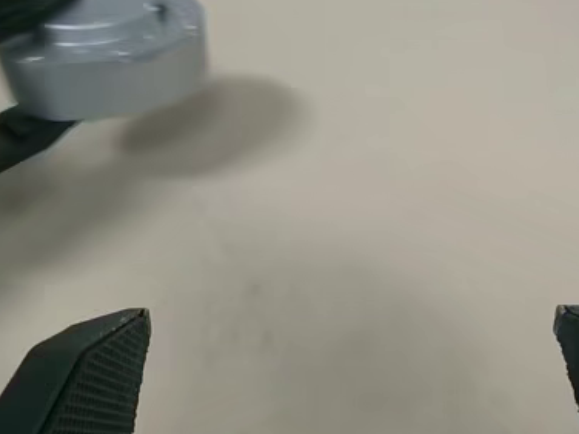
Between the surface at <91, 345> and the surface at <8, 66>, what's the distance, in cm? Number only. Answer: 19.8
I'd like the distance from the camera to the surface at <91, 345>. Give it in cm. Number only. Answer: 7.9
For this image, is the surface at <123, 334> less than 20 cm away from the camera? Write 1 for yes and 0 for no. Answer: 1
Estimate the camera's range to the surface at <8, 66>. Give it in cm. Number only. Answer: 24.2
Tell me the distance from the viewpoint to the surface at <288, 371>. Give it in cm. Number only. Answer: 19.7
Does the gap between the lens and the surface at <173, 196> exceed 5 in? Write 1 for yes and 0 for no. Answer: 1
